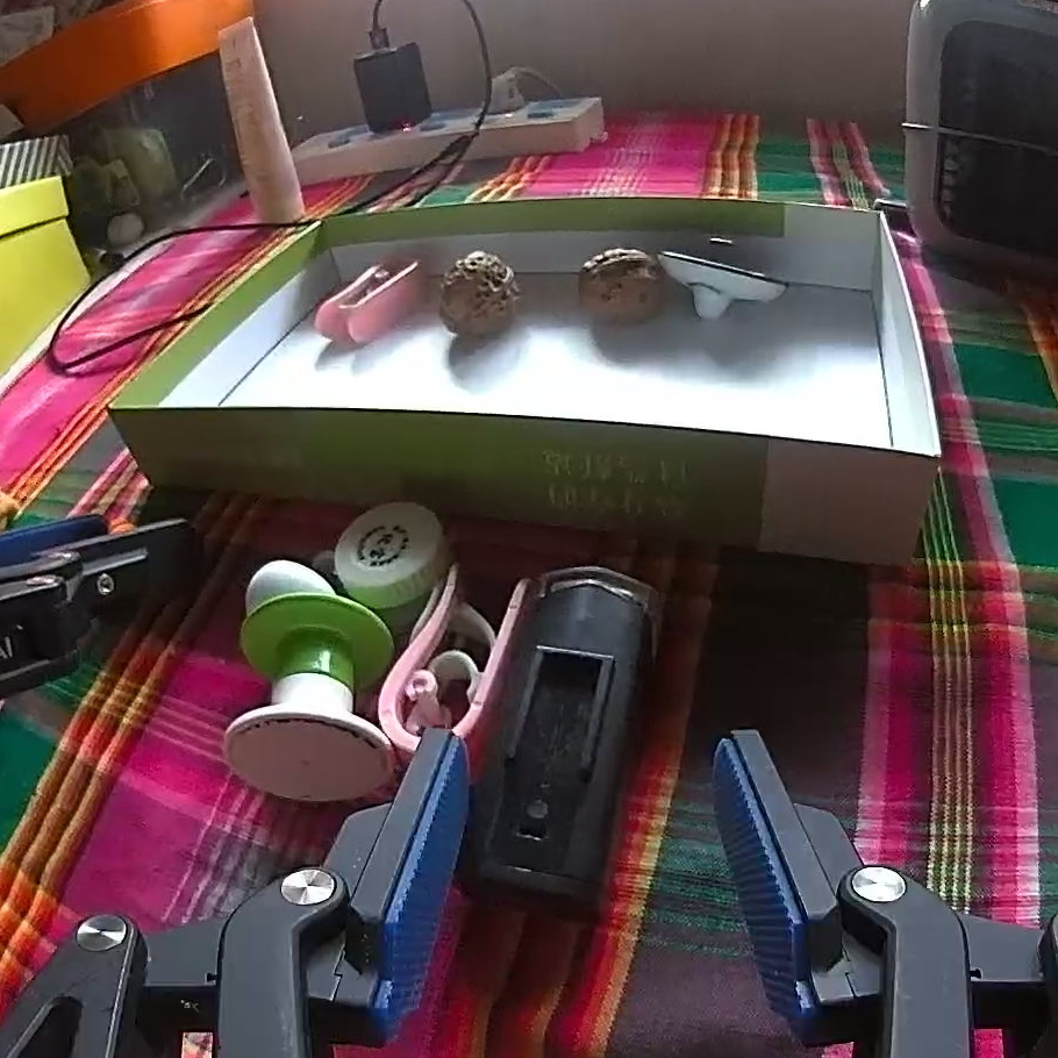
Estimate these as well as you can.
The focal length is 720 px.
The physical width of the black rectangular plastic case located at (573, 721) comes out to twenty-three millimetres.
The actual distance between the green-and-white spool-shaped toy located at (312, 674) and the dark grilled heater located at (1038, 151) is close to three hundred eleven millimetres.
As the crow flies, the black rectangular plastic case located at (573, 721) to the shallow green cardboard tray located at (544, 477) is sixty-six millimetres.
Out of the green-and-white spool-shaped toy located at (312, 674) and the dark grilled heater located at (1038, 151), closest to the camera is the green-and-white spool-shaped toy.
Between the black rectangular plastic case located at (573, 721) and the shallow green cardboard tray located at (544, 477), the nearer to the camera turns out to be the black rectangular plastic case.
